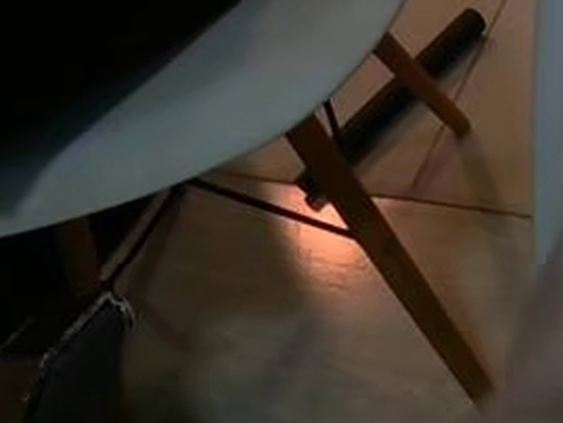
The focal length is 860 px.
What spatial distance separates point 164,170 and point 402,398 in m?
0.409

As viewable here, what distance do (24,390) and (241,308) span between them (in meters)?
0.811

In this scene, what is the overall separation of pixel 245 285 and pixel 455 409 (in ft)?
0.913

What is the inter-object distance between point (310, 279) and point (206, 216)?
181 mm

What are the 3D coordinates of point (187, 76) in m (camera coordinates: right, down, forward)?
(-0.049, -0.070, 0.445)

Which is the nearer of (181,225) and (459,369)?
(459,369)

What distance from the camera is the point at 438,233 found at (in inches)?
32.50

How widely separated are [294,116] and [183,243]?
602mm

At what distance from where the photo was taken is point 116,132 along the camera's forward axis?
44.3 cm

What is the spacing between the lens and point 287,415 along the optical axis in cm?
78.9

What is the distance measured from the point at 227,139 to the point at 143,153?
0.158 ft

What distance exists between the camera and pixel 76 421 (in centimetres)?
8.9

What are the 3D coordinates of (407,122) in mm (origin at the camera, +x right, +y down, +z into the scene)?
(138, -98, 935)

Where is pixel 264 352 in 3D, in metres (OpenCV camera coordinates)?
(-0.017, 0.140, 0.841)

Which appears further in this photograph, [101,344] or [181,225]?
[181,225]

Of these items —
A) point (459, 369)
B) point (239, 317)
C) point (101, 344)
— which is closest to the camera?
point (101, 344)

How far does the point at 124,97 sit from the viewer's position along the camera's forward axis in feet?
1.493

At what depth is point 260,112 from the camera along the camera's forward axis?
0.409 metres

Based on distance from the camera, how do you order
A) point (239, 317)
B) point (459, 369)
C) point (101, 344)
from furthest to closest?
point (239, 317) > point (459, 369) > point (101, 344)

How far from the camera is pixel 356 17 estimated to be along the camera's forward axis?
414 mm

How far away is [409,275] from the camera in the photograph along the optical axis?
0.621 m

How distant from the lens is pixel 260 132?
0.403 metres
